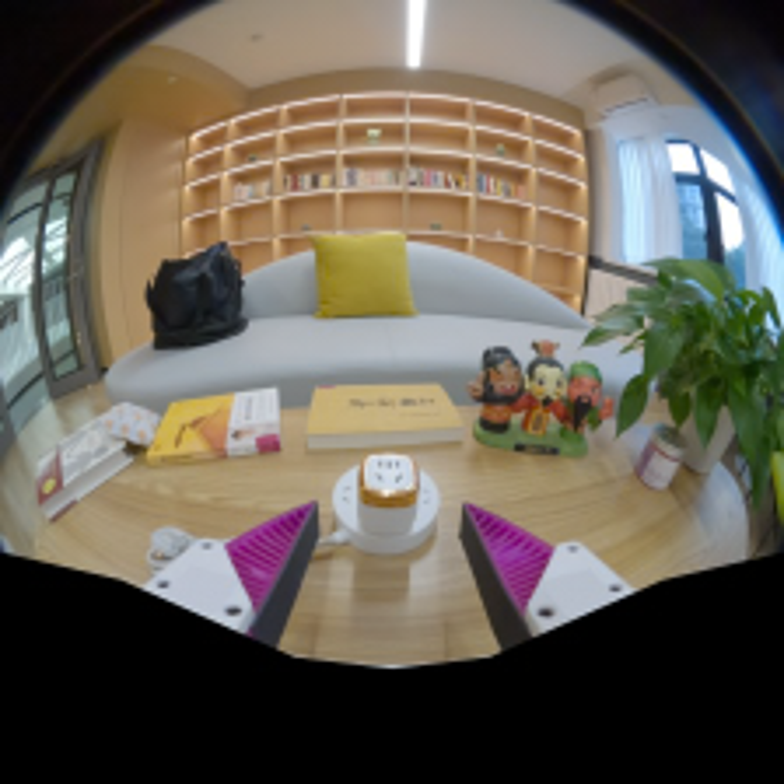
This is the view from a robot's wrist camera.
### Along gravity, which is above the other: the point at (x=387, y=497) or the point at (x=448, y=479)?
the point at (x=387, y=497)

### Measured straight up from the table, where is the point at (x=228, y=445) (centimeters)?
1.7 cm

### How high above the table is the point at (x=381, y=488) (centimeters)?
8.6 cm

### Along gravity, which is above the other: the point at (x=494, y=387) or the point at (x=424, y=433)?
the point at (x=494, y=387)

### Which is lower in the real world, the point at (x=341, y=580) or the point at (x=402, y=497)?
the point at (x=341, y=580)

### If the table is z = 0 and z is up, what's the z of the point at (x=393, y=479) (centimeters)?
8.6 cm

